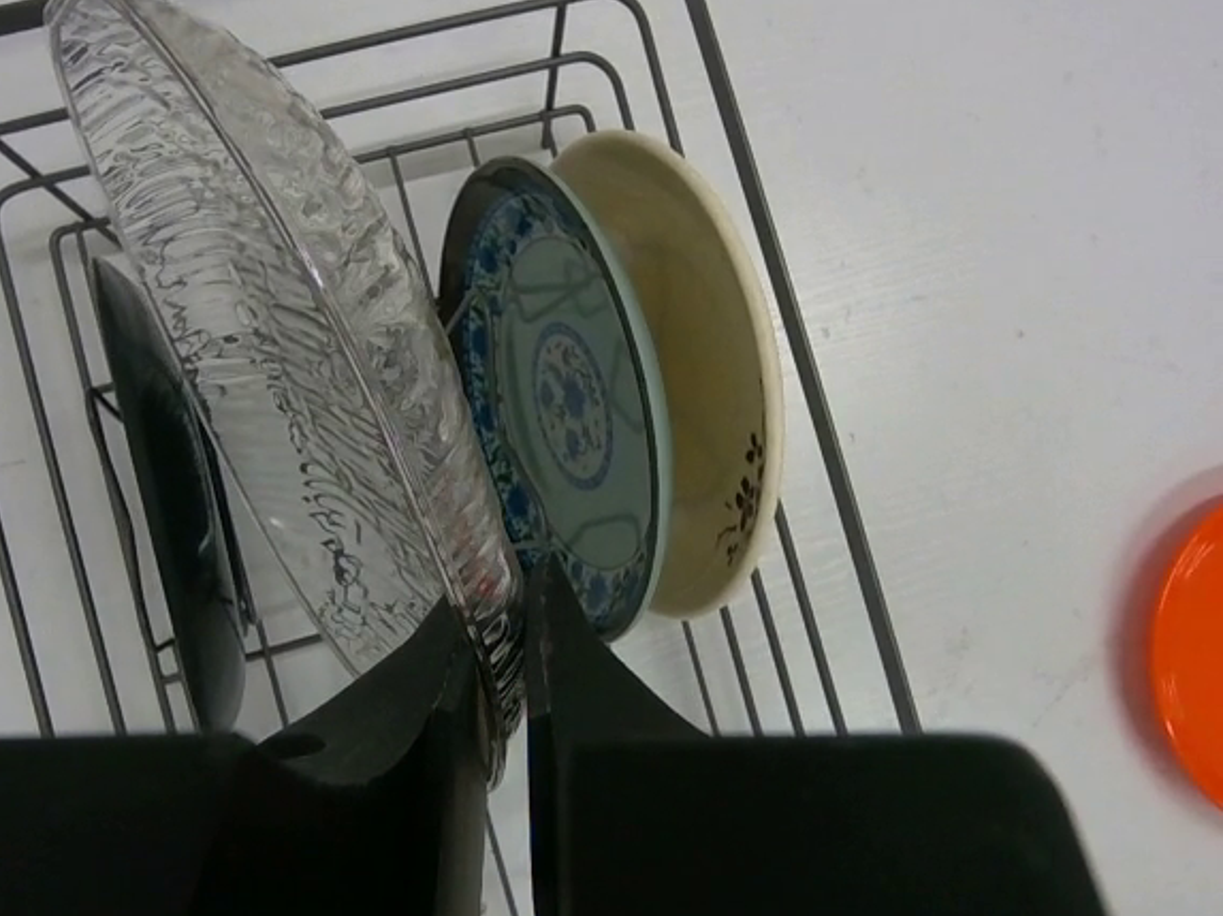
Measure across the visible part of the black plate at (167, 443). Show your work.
True size ≈ 11.8 cm
Edge pixels: (131, 283), (235, 717)
Size in the image = √((235 − 131)² + (717 − 283)²) = 446 px
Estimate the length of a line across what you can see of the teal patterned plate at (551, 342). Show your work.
True size ≈ 13.7 cm
Edge pixels: (496, 161), (634, 620)
Size in the image = √((634 − 496)² + (620 − 161)²) = 479 px
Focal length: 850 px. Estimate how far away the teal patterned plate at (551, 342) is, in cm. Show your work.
Depth = focal length × true size / size in the image = 850 × 13.7 / 479 = 24.3 cm
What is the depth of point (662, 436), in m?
0.199
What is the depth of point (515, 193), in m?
0.251
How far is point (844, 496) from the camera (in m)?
0.234
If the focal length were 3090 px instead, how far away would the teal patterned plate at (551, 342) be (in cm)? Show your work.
Depth = focal length × true size / size in the image = 3090 × 13.7 / 479 = 88.4 cm
